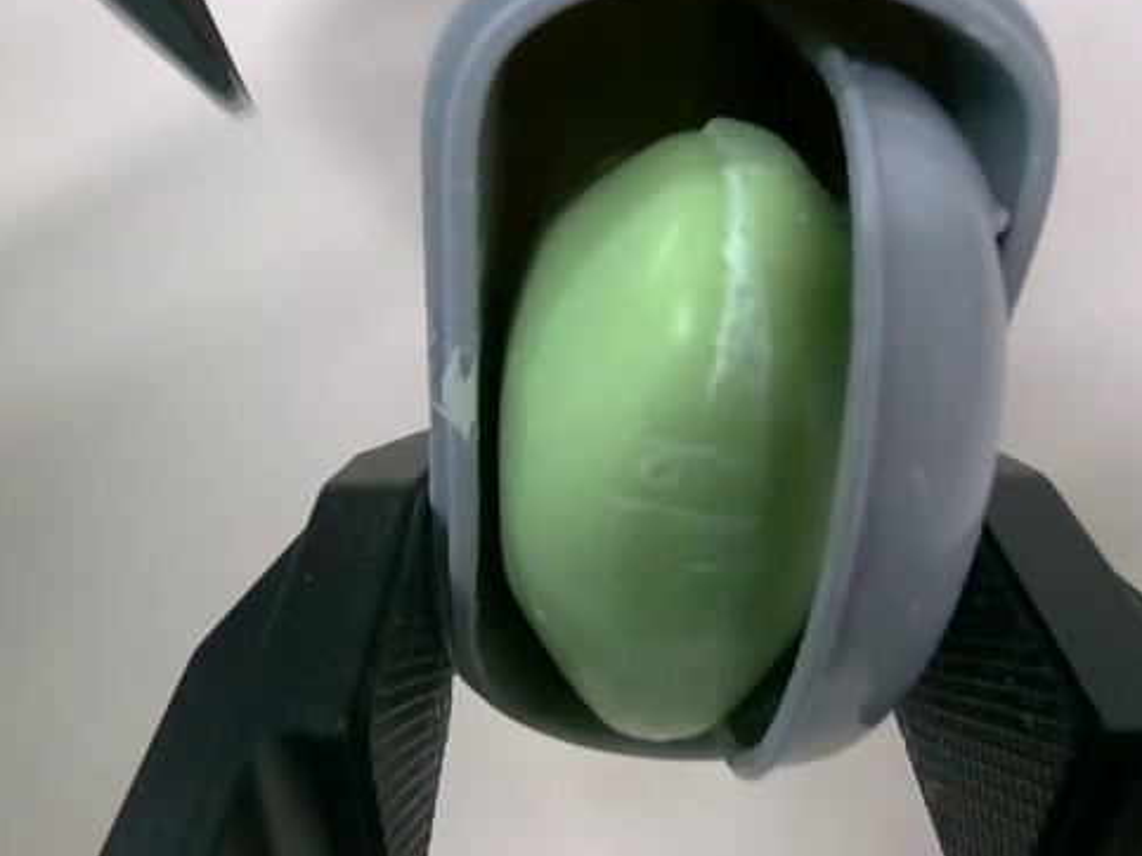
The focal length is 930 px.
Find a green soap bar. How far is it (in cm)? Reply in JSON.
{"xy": [672, 457], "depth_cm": 5.6}
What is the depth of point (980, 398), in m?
0.056
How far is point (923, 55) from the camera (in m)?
0.061
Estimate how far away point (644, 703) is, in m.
0.066
